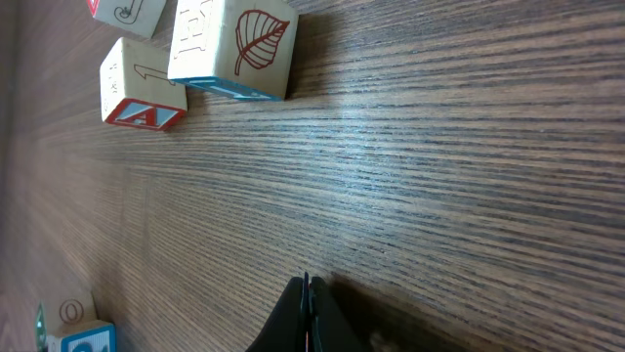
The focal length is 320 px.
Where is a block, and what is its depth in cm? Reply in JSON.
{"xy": [232, 40], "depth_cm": 9.2}
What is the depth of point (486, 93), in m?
0.070
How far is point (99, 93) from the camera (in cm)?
24.2
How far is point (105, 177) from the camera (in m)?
0.225
